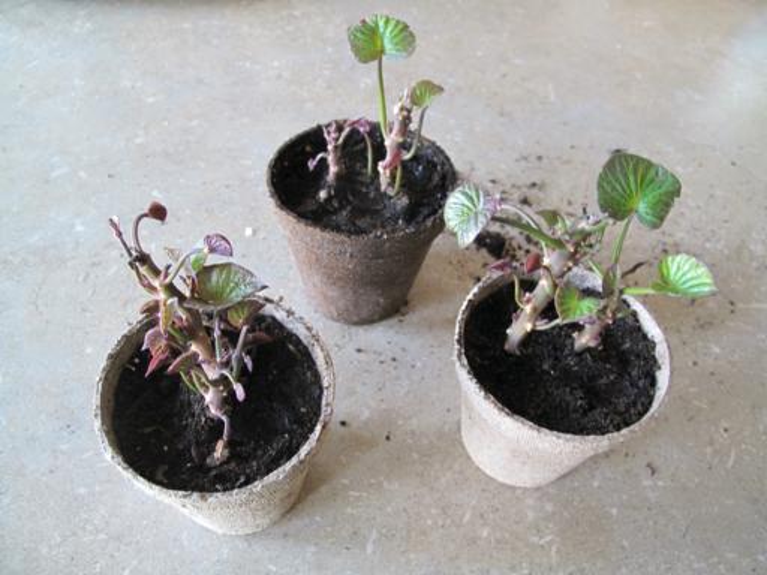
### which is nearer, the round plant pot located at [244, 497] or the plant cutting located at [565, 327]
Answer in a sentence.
The round plant pot is closer.

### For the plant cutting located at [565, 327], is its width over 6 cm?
yes

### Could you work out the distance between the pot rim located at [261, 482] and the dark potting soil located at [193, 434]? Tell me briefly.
Straight line: 3.5 cm.

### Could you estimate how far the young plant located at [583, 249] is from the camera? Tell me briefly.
Close to 31.3 cm.

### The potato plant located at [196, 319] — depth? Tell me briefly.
Close to 29.6 cm.

